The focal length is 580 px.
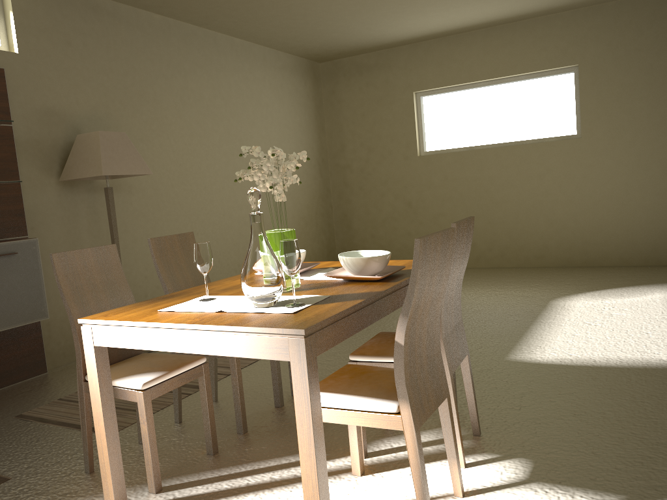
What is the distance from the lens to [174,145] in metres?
5.67

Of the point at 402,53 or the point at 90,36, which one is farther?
the point at 402,53

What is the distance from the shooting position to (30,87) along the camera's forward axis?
4359 mm

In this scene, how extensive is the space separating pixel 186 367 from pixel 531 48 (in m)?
6.04

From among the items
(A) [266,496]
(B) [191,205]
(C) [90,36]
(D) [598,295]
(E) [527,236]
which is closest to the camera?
(A) [266,496]

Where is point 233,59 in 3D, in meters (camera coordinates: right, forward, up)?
(-1.13, 6.52, 2.15)

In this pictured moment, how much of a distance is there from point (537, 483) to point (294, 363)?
1167mm

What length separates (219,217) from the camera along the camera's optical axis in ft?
20.4

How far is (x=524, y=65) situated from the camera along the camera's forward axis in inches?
274

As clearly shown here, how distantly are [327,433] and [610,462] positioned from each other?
125cm

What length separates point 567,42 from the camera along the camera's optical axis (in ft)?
22.0

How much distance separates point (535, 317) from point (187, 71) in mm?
4082

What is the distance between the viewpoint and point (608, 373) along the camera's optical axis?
10.9ft

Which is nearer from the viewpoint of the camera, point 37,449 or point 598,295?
point 37,449

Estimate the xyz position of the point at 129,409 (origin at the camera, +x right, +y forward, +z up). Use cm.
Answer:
(-121, 343, -94)

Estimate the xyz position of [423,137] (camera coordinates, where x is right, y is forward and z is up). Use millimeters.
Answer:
(1217, 7791, 1524)

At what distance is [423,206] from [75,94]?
4586mm

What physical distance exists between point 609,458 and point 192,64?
5.19m

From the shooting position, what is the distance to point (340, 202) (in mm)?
8393

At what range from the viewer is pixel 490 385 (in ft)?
10.8

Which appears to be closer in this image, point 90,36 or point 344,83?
point 90,36

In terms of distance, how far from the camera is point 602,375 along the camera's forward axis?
3.31 meters

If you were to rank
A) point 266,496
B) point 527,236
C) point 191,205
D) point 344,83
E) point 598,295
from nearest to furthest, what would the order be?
point 266,496, point 598,295, point 191,205, point 527,236, point 344,83
